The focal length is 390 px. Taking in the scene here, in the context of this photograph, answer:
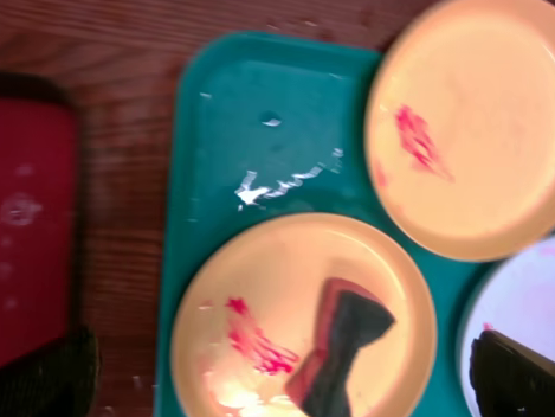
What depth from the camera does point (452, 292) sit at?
0.30m

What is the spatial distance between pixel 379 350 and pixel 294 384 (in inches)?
2.75

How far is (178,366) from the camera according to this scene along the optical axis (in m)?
0.26

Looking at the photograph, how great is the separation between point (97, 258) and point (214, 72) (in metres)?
0.15

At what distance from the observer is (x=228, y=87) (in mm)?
260

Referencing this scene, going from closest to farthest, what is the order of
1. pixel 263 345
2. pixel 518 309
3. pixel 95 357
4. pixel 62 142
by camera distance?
pixel 95 357 → pixel 62 142 → pixel 263 345 → pixel 518 309

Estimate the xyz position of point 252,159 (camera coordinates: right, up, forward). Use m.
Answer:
(-0.017, 0.034, 0.267)

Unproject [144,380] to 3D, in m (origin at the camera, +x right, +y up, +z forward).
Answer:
(-0.092, -0.120, 0.268)

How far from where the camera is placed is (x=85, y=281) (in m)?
0.26

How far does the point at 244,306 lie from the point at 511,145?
9.29 inches

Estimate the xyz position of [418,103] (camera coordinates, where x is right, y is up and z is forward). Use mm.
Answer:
(100, 74, 271)

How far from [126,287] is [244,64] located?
0.559 feet

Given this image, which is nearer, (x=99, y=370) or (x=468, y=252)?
(x=99, y=370)

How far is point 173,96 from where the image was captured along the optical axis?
0.26m

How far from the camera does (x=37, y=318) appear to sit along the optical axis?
0.25 m

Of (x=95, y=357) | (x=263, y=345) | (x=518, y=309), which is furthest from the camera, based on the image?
(x=518, y=309)

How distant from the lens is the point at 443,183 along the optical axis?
0.28 metres

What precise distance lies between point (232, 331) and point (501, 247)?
211mm

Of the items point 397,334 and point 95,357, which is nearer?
point 95,357

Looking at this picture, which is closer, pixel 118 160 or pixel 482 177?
pixel 118 160

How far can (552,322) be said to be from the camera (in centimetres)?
31.8

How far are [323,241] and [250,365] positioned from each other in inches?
4.06

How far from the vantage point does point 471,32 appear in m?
0.26
